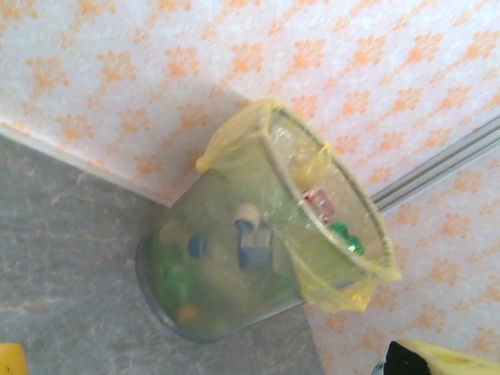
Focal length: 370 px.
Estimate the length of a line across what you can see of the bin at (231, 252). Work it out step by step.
True size ≈ 36.1 cm
Edge pixels: (171, 326), (347, 169)
Size in the image = √((347 − 171)² + (326 − 169)²) = 236 px
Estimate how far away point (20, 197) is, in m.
0.49
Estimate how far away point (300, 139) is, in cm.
56.1
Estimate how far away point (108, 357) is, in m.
0.45
